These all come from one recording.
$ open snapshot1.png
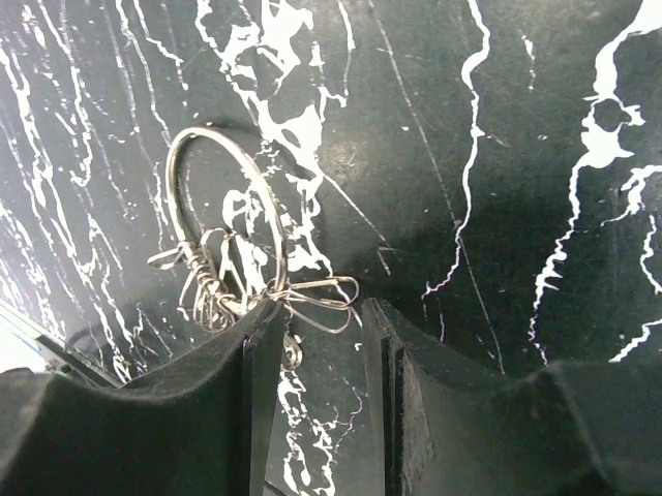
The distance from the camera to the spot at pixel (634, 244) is 3.9 inches.
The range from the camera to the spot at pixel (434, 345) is 3.7 inches.
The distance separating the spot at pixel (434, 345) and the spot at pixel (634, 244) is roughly 2.2 inches.
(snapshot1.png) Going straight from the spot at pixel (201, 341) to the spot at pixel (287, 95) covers 6.7 inches.
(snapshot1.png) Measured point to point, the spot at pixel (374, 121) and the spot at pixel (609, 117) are 2.4 inches apart.
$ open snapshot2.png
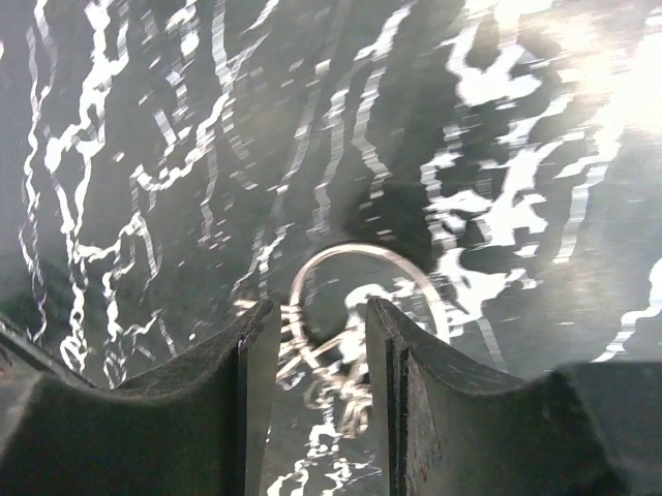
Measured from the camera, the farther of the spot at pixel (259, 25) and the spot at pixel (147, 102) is the spot at pixel (147, 102).
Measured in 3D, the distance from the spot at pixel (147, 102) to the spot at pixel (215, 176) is 2.1 inches.
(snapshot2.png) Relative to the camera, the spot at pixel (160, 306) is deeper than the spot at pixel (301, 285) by 2.0 inches.
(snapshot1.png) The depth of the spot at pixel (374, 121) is 4.9 inches.
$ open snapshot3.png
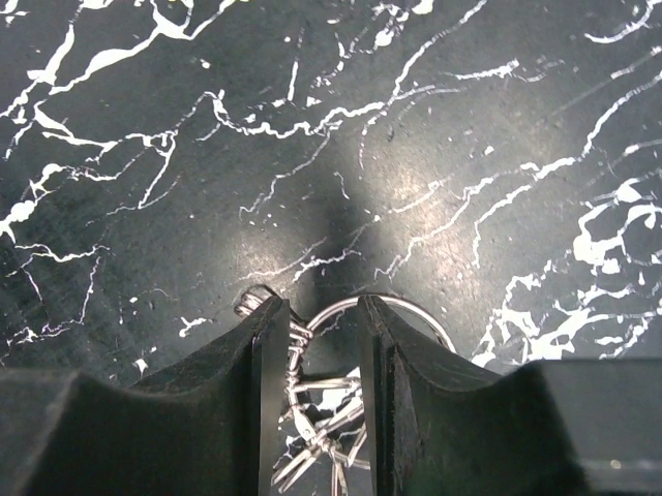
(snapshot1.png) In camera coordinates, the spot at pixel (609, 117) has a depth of 3.6 inches.
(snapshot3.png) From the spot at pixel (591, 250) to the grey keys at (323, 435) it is 6.1 inches.
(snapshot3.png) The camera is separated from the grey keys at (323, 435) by 7.9 inches.
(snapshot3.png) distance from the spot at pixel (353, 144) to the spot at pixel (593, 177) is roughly 4.3 inches
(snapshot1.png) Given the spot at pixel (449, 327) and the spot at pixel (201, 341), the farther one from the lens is the spot at pixel (201, 341).
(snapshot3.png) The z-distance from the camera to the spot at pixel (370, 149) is 7.4 inches.
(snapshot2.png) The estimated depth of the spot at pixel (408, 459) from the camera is 3.8 inches.
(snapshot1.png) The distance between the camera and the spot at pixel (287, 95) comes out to 5.4 inches.
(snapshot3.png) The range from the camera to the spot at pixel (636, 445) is 1.2 inches.
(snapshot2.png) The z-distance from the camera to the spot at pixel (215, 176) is 8.4 inches.
